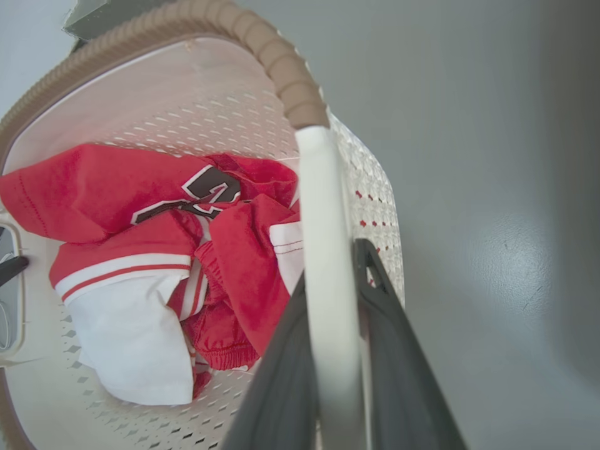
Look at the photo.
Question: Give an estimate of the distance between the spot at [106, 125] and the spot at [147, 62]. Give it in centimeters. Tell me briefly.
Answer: From the spot at [106, 125] to the spot at [147, 62] it is 7.4cm.

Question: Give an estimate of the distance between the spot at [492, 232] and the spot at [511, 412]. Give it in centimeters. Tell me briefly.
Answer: From the spot at [492, 232] to the spot at [511, 412] it is 19.0cm.

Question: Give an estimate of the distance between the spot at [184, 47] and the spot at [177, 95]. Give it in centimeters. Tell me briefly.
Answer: From the spot at [184, 47] to the spot at [177, 95] it is 4.2cm.

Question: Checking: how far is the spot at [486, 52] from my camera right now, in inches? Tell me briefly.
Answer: Relative to the camera, the spot at [486, 52] sits at a depth of 13.1in.

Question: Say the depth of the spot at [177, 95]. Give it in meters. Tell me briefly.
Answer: The z-distance from the camera to the spot at [177, 95] is 0.166m.

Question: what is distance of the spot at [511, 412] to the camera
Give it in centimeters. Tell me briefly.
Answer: The spot at [511, 412] lies at roughly 29.1cm from the camera.

